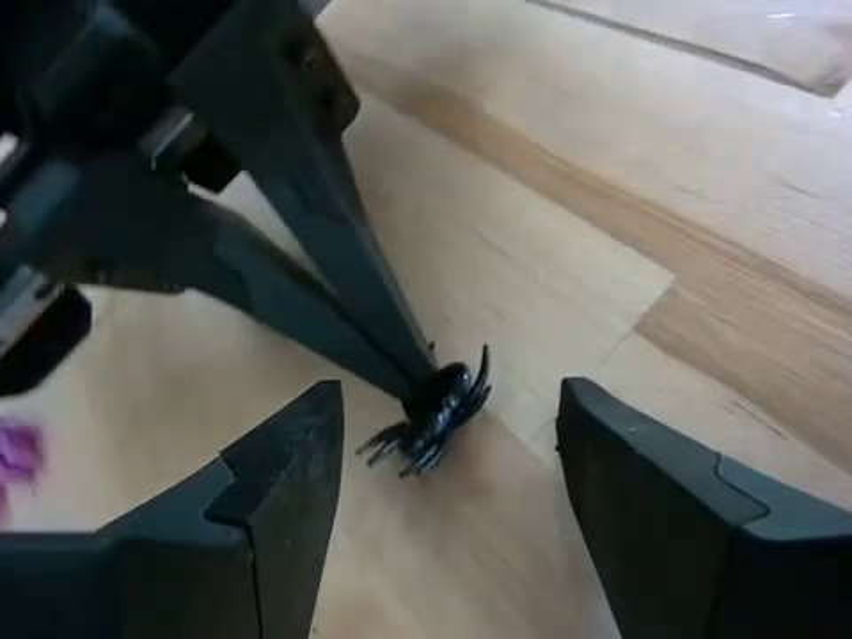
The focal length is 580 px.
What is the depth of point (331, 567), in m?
0.12
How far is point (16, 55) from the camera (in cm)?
10.7
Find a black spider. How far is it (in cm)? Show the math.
Pixel: (449, 400)
Edges: (415, 394), (453, 432)
Size in the image = sqrt((453 - 415)**2 + (432 - 394)**2) = 54 px
Actual size ~ 1.0 cm
Depth = focal length * actual size / size in the image = 580 * 1.0 / 54 = 10.7 cm
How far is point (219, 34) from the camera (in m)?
0.10
